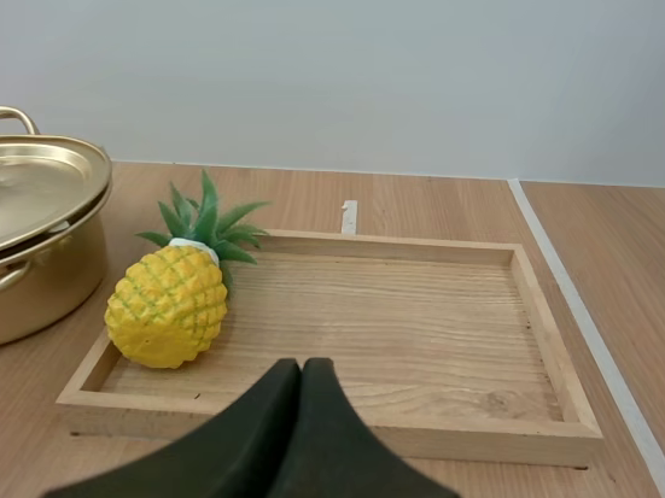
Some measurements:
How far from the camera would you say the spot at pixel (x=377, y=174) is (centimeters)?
48.1 centimeters
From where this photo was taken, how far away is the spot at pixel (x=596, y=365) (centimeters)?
27.5 centimeters
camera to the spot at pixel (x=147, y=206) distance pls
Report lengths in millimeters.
425 millimeters
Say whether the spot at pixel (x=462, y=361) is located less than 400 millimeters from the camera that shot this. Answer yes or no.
yes
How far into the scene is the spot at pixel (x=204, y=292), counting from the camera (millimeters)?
246 millimeters
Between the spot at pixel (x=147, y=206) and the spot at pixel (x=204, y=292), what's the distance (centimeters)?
21.3 centimeters
